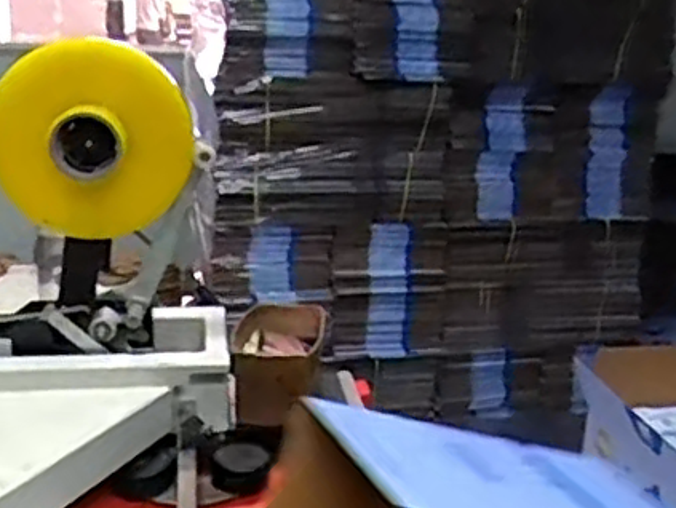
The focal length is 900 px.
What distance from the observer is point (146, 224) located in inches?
55.23

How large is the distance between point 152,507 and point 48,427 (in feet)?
0.62

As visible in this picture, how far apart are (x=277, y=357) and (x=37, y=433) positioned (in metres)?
0.35

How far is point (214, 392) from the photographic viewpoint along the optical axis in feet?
4.46

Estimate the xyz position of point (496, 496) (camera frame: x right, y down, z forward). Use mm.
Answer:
(110, 168, 627)

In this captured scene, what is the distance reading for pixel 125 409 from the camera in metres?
1.24

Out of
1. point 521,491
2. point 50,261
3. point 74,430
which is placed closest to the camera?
point 521,491

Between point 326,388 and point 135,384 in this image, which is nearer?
point 135,384

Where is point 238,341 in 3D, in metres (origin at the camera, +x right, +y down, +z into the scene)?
(-0.173, 0.152, 1.578)

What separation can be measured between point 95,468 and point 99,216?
1.231 feet

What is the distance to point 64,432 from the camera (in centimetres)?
117.9

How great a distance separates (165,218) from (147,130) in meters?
0.17

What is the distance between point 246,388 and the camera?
136.2 centimetres

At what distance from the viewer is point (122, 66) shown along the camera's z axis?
126.0cm

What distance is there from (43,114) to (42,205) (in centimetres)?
13.8

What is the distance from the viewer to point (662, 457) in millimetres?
1227

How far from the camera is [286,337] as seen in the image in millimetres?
1577

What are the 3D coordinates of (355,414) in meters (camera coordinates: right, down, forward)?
(0.013, 0.121, 0.679)

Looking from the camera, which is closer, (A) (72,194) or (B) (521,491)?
(B) (521,491)

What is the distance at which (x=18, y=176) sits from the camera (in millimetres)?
1317

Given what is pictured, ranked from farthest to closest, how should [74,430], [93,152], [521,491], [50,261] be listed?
1. [50,261]
2. [93,152]
3. [74,430]
4. [521,491]

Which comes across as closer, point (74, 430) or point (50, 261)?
point (74, 430)

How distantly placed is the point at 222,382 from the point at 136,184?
325 mm
